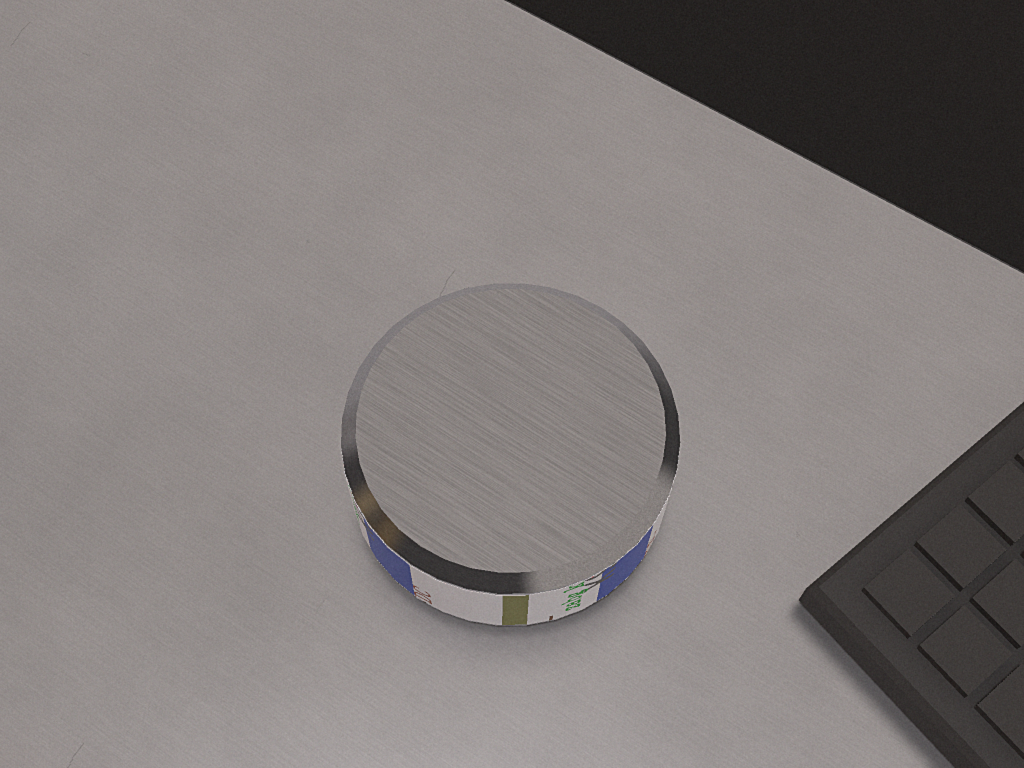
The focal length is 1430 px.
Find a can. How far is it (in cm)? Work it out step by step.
Pixel: (510, 452)
Opposite edges: (510, 283), (510, 625)
Size in the image = 625 - 283 = 342 px
Physical size: about 8.8 cm
Distance = focal length * physical size / size in the image = 1430 * 8.8 / 342 = 36.8 cm
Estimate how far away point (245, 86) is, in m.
0.441
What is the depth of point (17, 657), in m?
0.363
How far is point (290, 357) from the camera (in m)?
0.401
